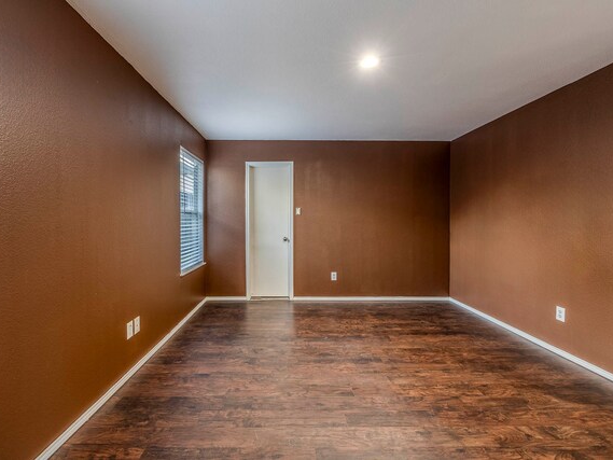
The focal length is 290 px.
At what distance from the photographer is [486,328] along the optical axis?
3249 millimetres

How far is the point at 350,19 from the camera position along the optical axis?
165cm

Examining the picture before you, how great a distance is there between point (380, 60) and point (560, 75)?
151cm

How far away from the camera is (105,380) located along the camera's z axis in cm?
183

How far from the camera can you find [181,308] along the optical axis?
10.3 feet

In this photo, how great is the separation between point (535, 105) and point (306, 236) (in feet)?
9.41

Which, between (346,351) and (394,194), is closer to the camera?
(346,351)

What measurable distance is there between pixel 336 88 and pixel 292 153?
67.0 inches

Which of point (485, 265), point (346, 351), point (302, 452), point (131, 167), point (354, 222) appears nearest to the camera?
point (302, 452)

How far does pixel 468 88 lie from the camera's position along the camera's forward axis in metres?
2.58

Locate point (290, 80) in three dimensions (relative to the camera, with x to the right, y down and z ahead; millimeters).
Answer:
(-135, -1205, 2333)

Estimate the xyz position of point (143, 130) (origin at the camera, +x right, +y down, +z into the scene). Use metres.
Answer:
(-1.32, -0.80, 2.29)

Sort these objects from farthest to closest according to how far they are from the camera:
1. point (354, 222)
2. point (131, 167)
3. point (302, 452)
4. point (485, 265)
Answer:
point (354, 222) → point (485, 265) → point (131, 167) → point (302, 452)

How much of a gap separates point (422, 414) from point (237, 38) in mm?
2577

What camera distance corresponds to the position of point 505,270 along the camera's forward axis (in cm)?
325

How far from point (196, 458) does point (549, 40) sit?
3168 mm

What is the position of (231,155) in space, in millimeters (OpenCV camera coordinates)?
(-1081, -1055, 4084)

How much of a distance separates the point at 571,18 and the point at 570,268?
73.8 inches

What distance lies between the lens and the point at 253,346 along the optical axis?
2690 millimetres

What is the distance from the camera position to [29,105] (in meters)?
1.27

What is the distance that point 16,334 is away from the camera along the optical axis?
1212mm

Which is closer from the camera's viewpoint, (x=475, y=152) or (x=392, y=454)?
(x=392, y=454)

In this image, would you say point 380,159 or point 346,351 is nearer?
point 346,351
